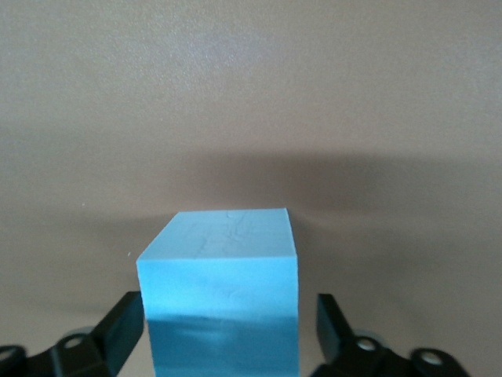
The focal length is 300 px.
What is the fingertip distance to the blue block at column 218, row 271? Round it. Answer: About 6 centimeters.
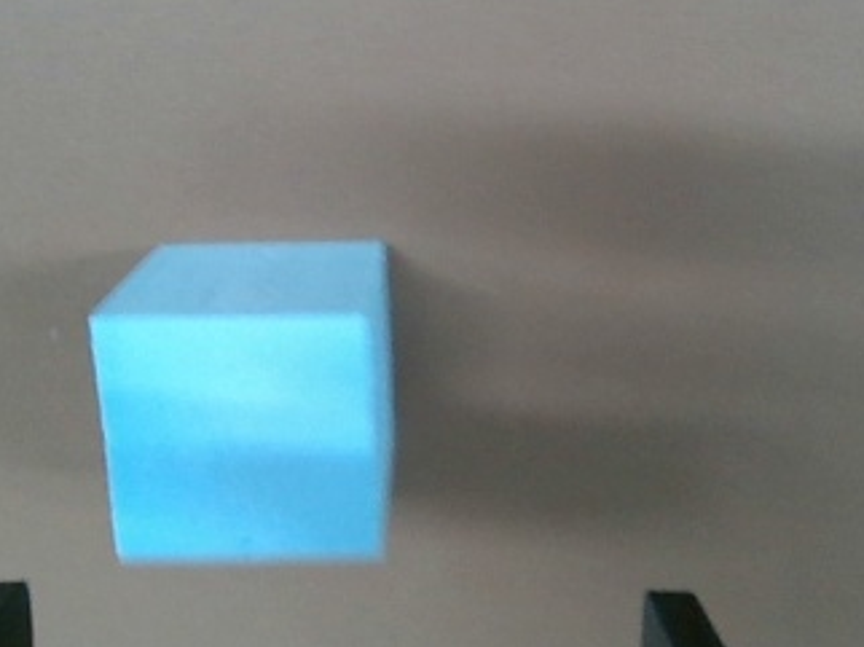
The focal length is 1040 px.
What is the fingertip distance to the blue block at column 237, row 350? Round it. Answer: About 7 centimeters.
